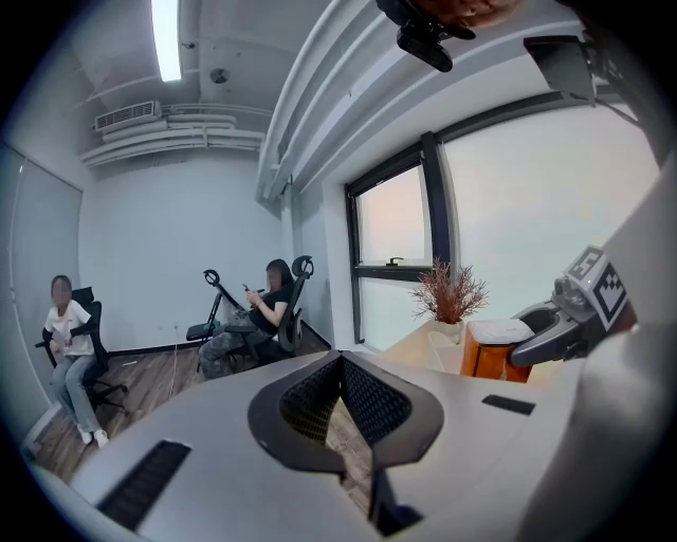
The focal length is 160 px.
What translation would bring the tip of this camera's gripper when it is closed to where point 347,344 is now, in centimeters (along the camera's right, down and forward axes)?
(9.3, 73.4, 156.6)

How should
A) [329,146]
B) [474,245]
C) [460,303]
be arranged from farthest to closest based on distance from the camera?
[329,146]
[474,245]
[460,303]

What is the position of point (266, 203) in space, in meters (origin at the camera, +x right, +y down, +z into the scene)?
(-1.049, -1.013, 2.102)

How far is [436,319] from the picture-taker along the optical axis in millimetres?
478

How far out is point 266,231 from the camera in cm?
214.1

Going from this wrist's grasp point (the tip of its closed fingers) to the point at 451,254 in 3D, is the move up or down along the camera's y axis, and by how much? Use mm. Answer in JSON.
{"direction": "up", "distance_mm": 160}

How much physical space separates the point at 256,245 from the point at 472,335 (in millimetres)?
2373

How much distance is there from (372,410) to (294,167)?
5.663 feet

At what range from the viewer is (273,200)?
7.045 feet

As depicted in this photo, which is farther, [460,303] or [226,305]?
[226,305]

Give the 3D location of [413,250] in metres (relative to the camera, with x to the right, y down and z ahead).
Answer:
(0.539, -0.166, 1.086)

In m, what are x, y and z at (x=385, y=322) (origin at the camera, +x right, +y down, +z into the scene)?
(0.445, 0.463, 1.439)

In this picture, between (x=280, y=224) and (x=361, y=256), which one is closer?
(x=361, y=256)

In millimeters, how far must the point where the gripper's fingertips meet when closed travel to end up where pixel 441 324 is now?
498

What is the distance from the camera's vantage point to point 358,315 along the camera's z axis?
1686 mm

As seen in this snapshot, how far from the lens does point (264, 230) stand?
2.131 m

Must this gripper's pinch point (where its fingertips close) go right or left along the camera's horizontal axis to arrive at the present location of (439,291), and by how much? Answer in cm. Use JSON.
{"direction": "right", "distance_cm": 30.2}

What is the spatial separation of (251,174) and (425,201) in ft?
7.559

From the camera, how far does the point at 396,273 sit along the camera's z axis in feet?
3.920

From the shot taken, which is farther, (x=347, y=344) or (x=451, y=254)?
(x=347, y=344)

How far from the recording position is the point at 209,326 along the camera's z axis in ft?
4.526

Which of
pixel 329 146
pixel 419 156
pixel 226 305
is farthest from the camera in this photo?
pixel 226 305

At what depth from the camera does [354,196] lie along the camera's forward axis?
1459mm

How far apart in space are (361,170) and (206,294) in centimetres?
232.8

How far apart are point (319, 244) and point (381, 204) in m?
0.700

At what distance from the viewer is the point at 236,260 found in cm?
195.3

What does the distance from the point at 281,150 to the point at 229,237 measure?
1.387 m
